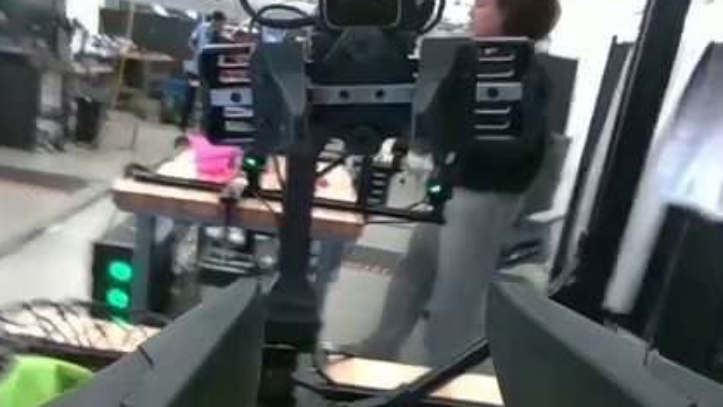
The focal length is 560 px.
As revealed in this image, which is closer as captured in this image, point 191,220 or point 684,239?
point 191,220

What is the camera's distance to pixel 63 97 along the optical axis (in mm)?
5337

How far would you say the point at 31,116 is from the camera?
16.599 ft

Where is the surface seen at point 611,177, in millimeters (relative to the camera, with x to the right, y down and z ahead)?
(282, -29, 648)

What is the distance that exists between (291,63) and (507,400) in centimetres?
23.6

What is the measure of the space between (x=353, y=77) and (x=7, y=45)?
591.6 cm

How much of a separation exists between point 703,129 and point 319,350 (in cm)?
316.3

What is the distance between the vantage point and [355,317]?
3.049m

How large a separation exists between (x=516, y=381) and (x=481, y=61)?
0.242 m

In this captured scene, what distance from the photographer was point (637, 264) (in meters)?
3.555

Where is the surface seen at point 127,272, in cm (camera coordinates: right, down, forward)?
(-91.8, 27.1, 213.8)

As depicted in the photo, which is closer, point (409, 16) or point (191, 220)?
point (409, 16)

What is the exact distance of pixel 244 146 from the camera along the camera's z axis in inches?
13.17

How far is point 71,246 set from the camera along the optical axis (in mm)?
3354

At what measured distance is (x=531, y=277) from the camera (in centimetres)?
397.8

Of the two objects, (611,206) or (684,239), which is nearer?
(611,206)

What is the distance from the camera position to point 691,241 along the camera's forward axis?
310.0 cm

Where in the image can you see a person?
(481, 191)
